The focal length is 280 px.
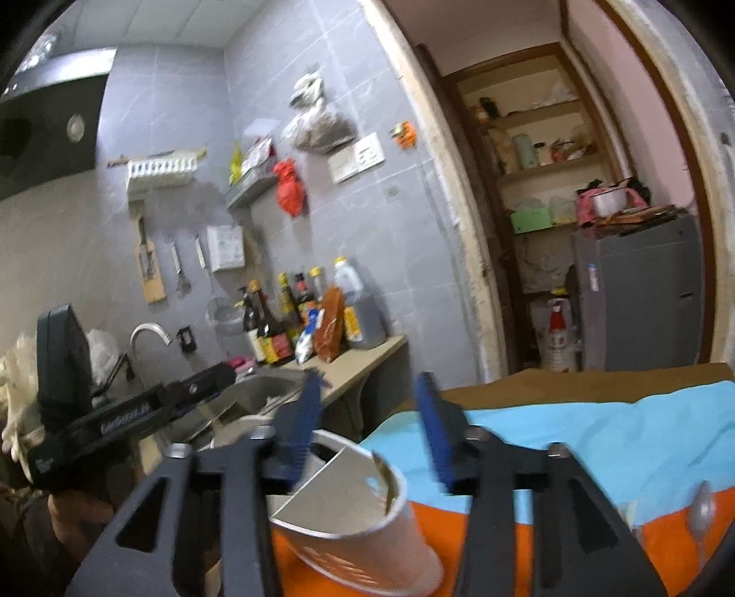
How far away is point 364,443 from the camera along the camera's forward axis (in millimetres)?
340

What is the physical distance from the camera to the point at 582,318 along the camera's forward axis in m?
1.052

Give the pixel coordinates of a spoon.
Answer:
[702, 509]

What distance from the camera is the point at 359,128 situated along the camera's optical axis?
25.94 inches

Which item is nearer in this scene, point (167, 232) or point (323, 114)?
point (323, 114)

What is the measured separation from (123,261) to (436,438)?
0.966 m

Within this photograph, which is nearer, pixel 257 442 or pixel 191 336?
pixel 257 442

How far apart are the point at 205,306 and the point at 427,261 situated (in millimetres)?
727

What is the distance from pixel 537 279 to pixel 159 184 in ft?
6.675

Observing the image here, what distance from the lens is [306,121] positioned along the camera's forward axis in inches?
25.14

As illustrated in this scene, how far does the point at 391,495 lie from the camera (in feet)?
0.355

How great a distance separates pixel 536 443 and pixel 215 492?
0.934 ft

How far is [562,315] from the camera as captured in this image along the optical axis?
1.260 metres

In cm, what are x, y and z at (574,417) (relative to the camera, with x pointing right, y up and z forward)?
(22.4, -11.8, 22.2)

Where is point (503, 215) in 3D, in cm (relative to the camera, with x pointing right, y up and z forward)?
(85.0, 56.1, 151.7)

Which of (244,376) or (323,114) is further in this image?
(244,376)

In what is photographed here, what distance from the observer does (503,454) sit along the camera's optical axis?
0.066m

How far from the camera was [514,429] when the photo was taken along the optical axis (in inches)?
10.06
